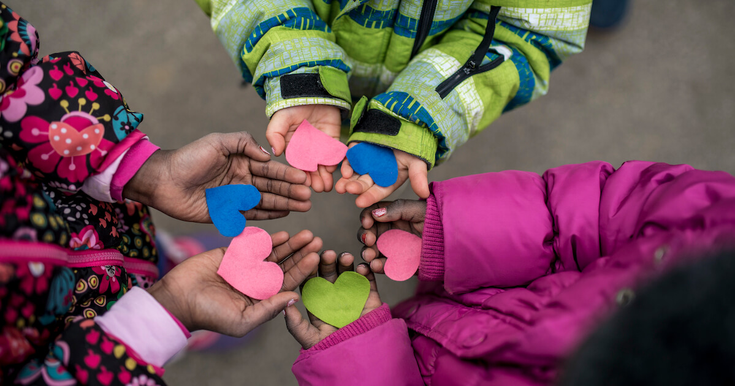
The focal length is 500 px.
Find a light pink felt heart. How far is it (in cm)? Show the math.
Pixel: (251, 264)
Edge pixels: (243, 230), (262, 299)
Size in the image = sqrt((262 - 243)**2 + (299 - 230)**2) = 72 px
Actual size ~ 6.2 cm
Depth = focal length * actual size / size in the image = 500 * 6.2 / 72 = 43.1 cm
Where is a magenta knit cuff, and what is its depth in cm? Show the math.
Pixel: (355, 328)
Edge pixels: (302, 353), (390, 310)
Size in the image = sqrt((390 - 302)**2 + (353 - 310)**2) = 98 px
Actual size ~ 7.8 cm
Depth = focal length * actual size / size in the image = 500 * 7.8 / 98 = 39.8 cm
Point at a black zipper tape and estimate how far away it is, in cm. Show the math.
Pixel: (474, 59)
Edge pixels: (442, 98), (499, 7)
Size in the image = sqrt((499 - 442)**2 + (98 - 7)**2) = 107 px
Actual size ~ 9.4 cm
Depth = focal length * actual size / size in the image = 500 * 9.4 / 107 = 43.9 cm
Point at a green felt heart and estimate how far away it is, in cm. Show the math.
Pixel: (336, 298)
Edge pixels: (303, 302), (369, 293)
Size in the image = sqrt((369 - 303)**2 + (302 - 293)**2) = 67 px
Actual size ~ 5.8 cm
Depth = focal length * actual size / size in the image = 500 * 5.8 / 67 = 43.3 cm
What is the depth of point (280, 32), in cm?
42.2
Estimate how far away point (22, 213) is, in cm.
29.5
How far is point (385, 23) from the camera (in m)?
0.432
